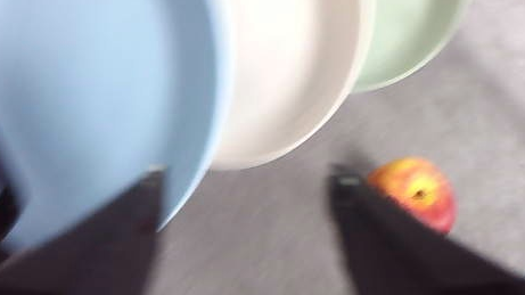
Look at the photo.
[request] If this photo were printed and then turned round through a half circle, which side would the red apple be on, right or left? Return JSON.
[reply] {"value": "left"}
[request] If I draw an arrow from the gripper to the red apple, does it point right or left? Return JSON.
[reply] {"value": "right"}
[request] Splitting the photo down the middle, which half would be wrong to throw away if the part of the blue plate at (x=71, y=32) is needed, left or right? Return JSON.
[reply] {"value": "left"}
